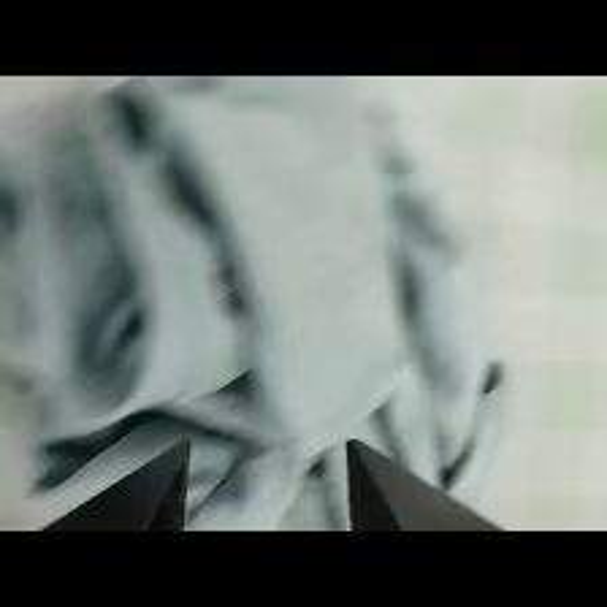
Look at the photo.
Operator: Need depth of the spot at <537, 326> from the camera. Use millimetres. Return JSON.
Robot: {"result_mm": 372}
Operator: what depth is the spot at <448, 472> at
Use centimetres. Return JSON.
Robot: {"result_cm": 35.7}
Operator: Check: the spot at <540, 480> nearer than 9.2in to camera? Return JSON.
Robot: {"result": false}
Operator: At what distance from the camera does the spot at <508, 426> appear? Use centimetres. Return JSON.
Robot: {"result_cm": 36.7}
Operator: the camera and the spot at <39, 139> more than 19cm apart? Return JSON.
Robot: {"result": true}
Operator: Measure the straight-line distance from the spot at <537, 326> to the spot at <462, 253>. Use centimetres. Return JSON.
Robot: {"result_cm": 6.6}
